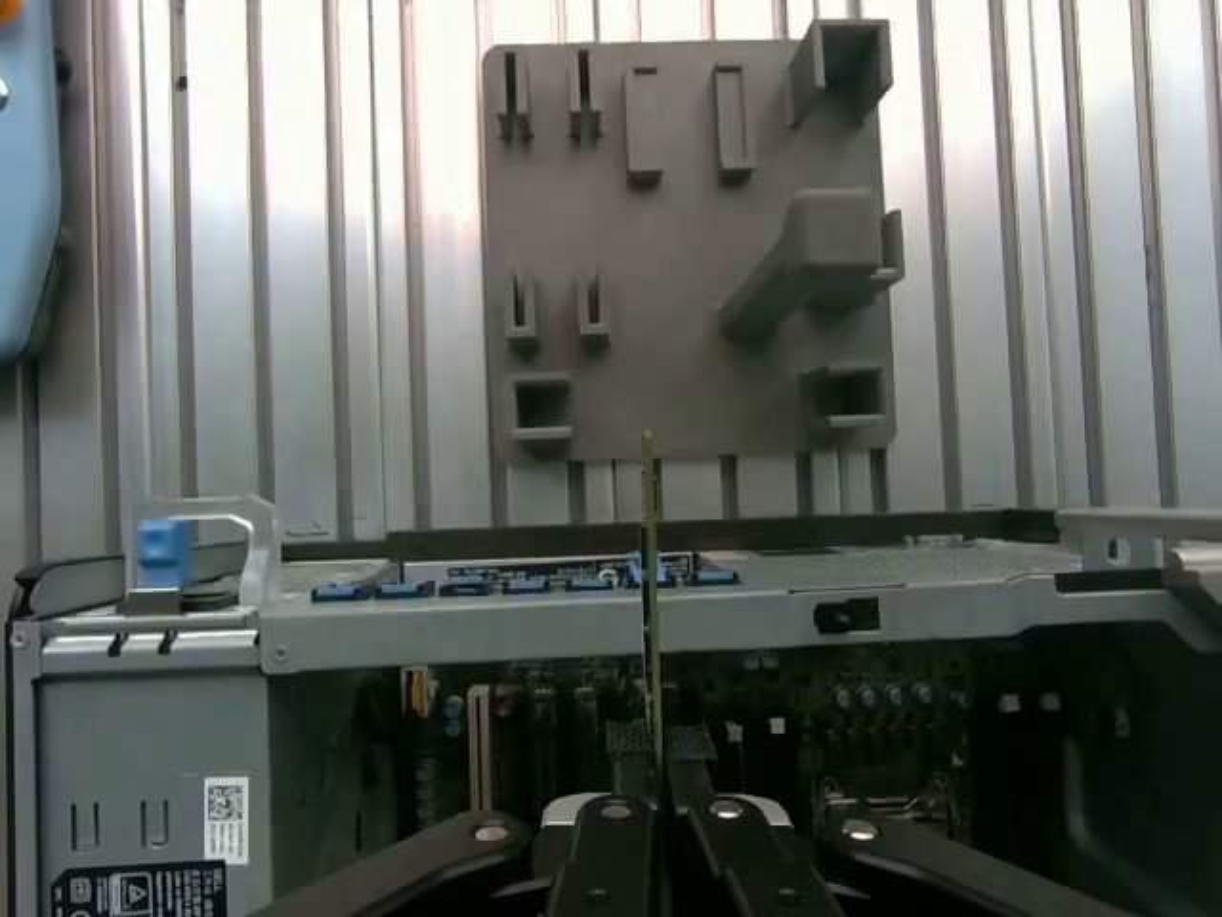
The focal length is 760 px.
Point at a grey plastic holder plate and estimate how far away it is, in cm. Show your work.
Location: (652, 209)
Edges: (682, 45), (691, 455)
Apparent size = sqrt((691 - 682)**2 + (455 - 45)**2) = 410 px
True size ~ 21.5 cm
Distance = focal length * true size / apparent size = 760 * 21.5 / 410 = 39.9 cm
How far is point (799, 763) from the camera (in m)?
0.37
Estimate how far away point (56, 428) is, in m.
0.38
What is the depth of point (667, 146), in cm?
39.1
